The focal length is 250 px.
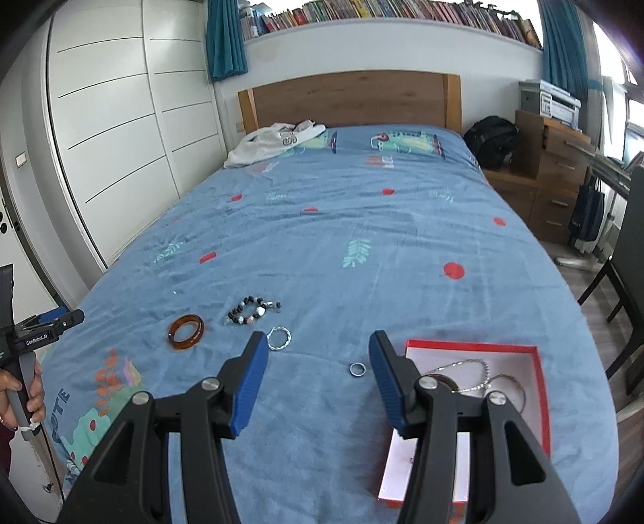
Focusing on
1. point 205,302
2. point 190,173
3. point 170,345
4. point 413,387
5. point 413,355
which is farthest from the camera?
point 190,173

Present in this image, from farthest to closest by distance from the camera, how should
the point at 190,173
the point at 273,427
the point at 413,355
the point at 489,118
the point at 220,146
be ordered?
the point at 220,146
the point at 190,173
the point at 489,118
the point at 413,355
the point at 273,427

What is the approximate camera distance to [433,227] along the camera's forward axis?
54.6 centimetres

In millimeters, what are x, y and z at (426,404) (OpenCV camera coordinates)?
(35, 43, 66)

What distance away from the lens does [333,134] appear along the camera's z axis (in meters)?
1.242

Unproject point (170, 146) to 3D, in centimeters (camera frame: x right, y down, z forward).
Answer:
(-94.9, -79.7, 123.0)

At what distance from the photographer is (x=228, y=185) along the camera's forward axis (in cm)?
99.7

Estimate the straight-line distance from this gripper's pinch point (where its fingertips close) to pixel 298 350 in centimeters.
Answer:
22.4

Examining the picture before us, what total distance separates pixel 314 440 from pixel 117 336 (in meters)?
0.462

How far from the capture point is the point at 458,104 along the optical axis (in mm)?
1126

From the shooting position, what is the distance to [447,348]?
283 millimetres

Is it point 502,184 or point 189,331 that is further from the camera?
point 502,184

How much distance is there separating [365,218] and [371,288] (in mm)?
253

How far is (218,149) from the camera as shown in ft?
5.695

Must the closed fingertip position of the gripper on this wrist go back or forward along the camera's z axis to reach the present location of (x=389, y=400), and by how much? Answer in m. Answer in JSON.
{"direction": "back", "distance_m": 0.053}

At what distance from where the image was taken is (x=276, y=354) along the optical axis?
337 mm

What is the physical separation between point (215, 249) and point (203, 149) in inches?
56.37

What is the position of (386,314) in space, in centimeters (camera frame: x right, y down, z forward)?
(10.6, 6.7, 37.3)

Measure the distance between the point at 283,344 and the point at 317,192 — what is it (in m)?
0.565

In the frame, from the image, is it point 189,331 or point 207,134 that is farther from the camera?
point 207,134

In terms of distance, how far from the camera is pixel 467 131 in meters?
1.214

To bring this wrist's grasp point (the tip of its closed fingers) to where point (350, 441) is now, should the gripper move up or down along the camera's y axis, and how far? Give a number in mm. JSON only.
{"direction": "down", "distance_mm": 156}

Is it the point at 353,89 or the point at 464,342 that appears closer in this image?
the point at 464,342

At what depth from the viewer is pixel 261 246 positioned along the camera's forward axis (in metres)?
0.567

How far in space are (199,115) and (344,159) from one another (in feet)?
4.139

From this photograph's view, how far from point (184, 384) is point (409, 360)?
1.169 feet

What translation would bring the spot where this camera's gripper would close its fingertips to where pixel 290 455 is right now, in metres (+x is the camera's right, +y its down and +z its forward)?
(-0.033, 0.173, 0.096)
